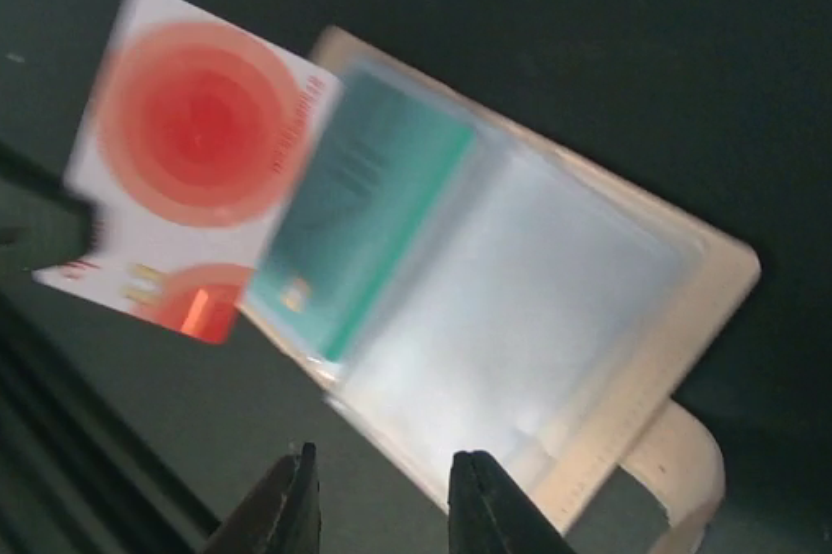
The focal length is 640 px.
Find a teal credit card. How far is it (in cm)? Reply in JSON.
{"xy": [395, 143], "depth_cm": 20.5}
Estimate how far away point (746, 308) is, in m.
0.155
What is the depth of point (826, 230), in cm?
14.9
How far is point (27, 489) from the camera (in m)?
0.292
